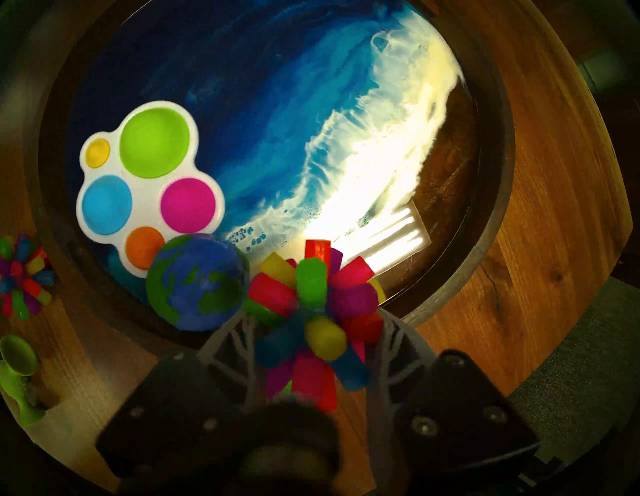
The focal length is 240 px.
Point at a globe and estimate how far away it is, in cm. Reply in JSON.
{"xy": [195, 281], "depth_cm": 13.1}
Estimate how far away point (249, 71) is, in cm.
19.5
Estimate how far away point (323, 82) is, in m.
0.203
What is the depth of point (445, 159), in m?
0.219
